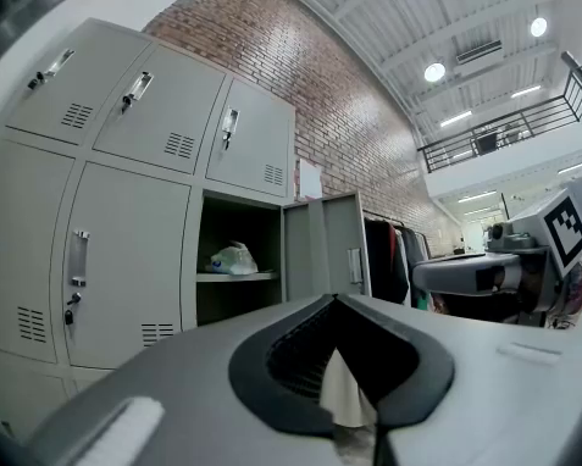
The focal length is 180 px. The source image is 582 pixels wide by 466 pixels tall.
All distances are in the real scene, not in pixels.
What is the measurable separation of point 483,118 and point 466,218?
10.772 feet

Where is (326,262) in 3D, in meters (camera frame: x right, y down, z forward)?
(0.093, 0.082, 0.490)

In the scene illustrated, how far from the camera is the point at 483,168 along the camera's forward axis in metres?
2.572

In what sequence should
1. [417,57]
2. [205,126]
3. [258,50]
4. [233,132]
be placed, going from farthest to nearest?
[417,57] > [258,50] > [233,132] > [205,126]

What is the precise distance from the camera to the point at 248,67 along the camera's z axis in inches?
41.77

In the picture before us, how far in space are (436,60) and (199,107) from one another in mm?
5576

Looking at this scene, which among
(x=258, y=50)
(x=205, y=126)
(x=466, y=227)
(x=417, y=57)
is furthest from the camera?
(x=466, y=227)

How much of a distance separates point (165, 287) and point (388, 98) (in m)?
5.121

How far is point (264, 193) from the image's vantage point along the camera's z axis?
569 millimetres

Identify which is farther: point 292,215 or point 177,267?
point 292,215

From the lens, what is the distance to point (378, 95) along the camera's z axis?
9.260 feet

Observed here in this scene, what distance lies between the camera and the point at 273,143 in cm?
61.5

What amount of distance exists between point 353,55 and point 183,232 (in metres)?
4.257

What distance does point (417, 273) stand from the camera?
153 mm

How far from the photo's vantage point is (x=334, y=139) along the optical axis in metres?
1.572

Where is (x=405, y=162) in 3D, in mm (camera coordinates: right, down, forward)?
(2187, -1345, 2930)

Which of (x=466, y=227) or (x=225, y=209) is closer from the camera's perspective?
(x=225, y=209)

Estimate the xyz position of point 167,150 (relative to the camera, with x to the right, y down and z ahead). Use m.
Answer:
(-0.318, -0.195, 0.409)

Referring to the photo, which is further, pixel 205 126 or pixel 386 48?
pixel 386 48

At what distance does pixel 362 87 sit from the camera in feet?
7.710

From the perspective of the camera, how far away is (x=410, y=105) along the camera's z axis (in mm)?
3837

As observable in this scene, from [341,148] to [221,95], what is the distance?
137.2 centimetres

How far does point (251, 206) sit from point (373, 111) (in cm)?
300.6
